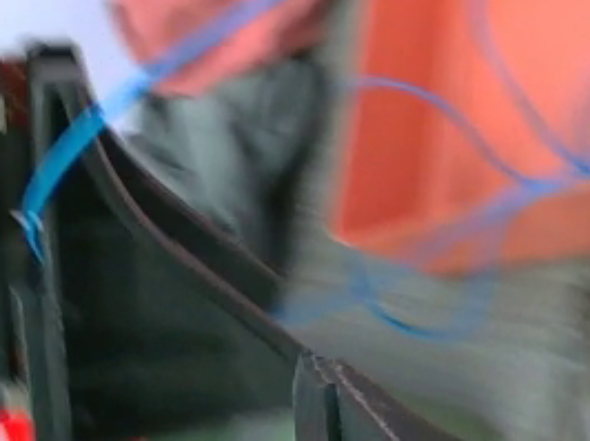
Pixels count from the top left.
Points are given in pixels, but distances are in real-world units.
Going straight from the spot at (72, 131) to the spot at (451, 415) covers 247 millimetres.
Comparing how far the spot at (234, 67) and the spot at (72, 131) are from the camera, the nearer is the spot at (72, 131).
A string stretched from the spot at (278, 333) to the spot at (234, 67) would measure 366 millimetres.
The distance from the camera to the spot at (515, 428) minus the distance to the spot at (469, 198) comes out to -65 millimetres.
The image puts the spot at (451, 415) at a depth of 389 millimetres.
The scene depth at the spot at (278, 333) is 243 millimetres.
